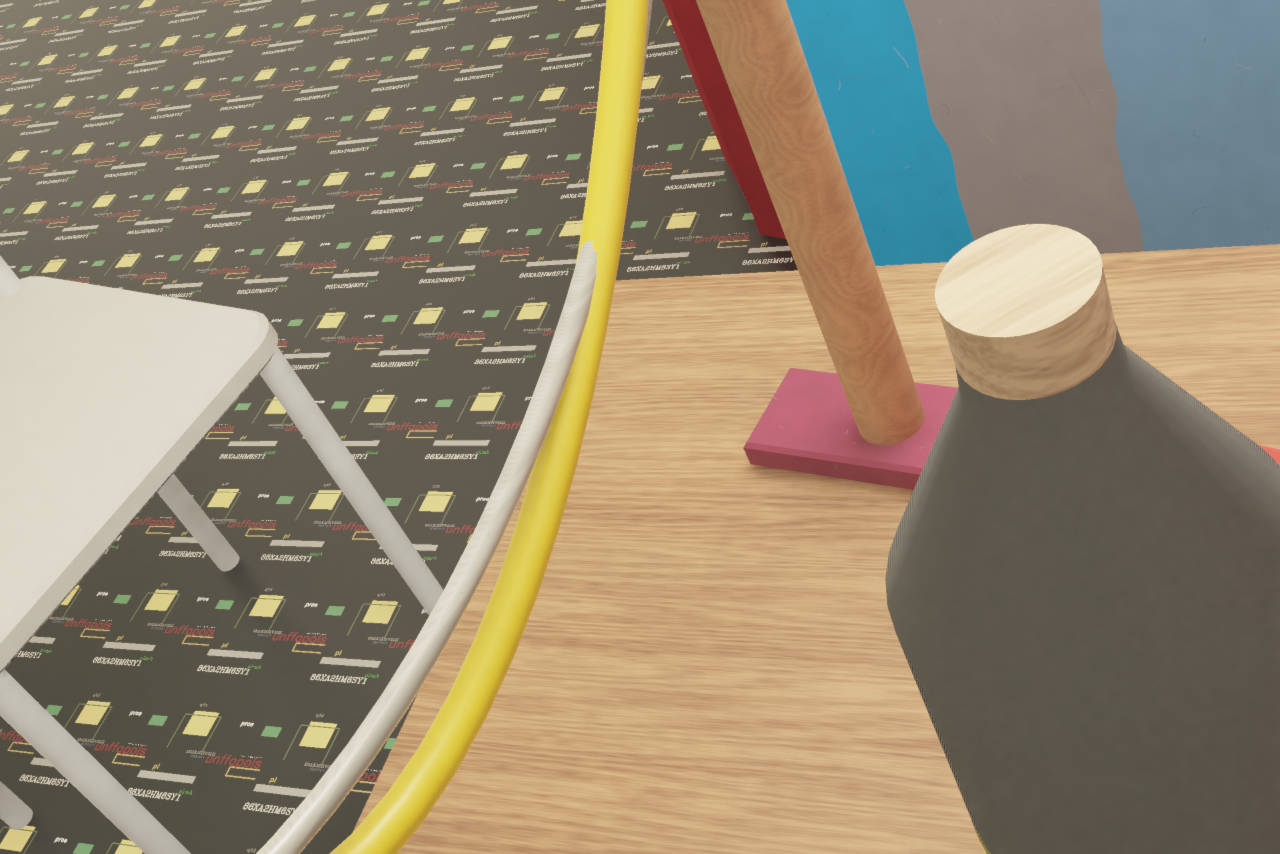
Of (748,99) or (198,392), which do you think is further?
(198,392)

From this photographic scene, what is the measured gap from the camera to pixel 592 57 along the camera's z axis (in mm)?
2602

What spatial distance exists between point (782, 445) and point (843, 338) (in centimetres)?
7.8

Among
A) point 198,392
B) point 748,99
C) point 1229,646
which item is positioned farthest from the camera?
point 198,392

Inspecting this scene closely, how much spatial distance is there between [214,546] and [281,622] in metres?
0.147

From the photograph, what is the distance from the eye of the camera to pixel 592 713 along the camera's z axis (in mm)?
673

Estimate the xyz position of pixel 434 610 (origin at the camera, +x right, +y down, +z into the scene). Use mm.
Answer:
(-60, 53, 479)

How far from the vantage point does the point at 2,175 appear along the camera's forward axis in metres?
3.066

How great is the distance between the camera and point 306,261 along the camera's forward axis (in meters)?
2.476

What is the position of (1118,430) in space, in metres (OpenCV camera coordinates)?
(0.088, 0.001, 0.304)

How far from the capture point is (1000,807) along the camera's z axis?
361 mm

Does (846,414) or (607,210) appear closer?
(607,210)

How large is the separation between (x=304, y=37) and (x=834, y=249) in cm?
257.5

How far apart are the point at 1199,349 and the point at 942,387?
4.23 inches

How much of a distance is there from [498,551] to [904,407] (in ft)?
0.658

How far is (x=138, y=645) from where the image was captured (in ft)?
6.547

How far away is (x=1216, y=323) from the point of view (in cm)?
70.2

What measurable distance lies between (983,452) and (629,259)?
189.5 cm

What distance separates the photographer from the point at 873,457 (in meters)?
0.697

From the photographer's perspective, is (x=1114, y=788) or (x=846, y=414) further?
(x=846, y=414)

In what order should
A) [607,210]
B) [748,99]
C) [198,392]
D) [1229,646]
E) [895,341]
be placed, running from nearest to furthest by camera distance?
[1229,646] < [607,210] < [748,99] < [895,341] < [198,392]

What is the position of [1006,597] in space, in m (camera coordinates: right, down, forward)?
(0.071, 0.033, 0.318)

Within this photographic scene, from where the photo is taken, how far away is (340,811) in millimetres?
1700
